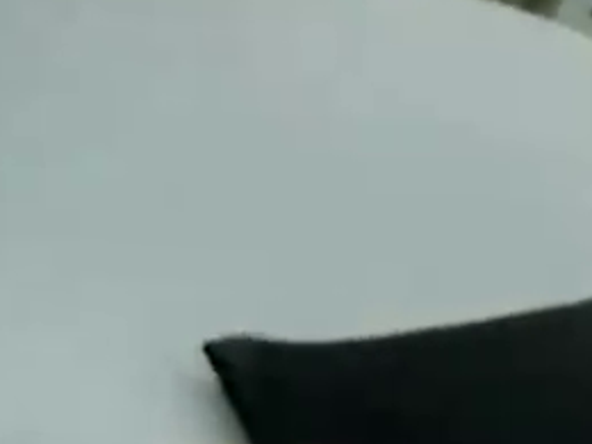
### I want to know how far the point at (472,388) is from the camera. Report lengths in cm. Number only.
15

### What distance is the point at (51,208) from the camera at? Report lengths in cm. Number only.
20

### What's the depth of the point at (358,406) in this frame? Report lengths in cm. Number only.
14

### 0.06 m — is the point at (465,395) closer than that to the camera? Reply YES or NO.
NO

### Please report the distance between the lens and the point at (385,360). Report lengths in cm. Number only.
15

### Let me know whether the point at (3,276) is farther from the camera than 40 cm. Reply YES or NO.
NO

